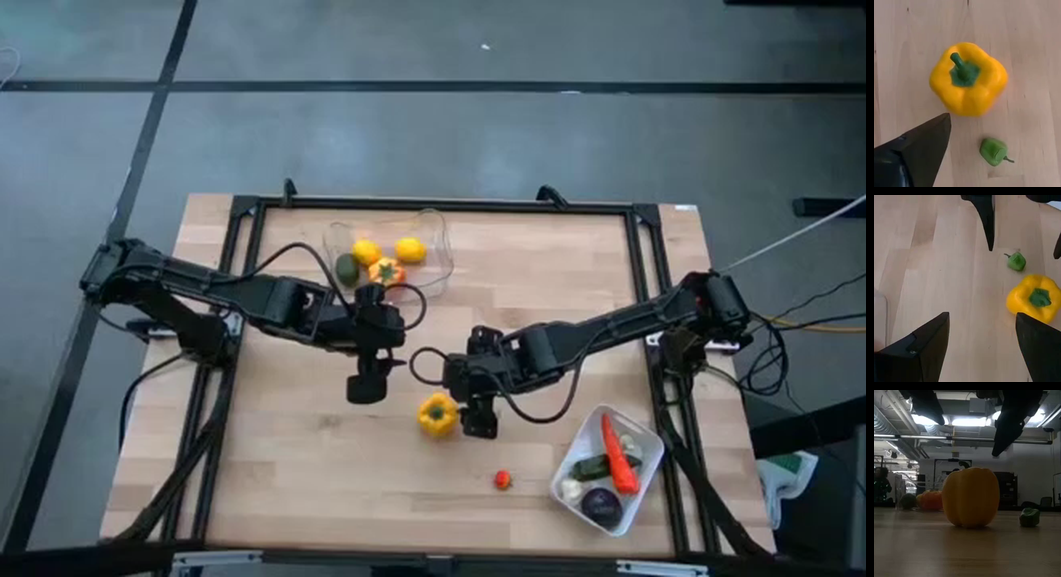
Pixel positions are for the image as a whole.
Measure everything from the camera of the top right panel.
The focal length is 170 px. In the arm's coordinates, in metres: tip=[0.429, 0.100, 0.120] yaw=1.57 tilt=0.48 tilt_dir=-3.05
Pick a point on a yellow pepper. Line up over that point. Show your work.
Yellow pepper: pixel (968, 78)
Where the gripper would land: (1004, 118)
Error right in the image ≈ -0.034 m
Error up in the image ≈ 0.038 m
Image right, in the arm's axes = (cos(yaw), sin(yaw)) = (cos(1.57), sin(1.57)) = (0.001, 1.000)
Image up, in the arm's axes = (-sin(yaw), cos(yaw)) = (-1.000, 0.001)
Move = error right * image right + error up * image up = -0.034 * (0.001, 1.000) + 0.038 * (-1.000, 0.001) = (-0.038, -0.034) m
Target = tip + move = (0.429, 0.100) + (-0.038, -0.034) = (0.391, 0.066) m
Distance to move = sqrt((-0.038)^2 + (-0.034)^2) = 0.051 m
Lined up already (within 0.02 m)? 0.051 >= 0.02, so no
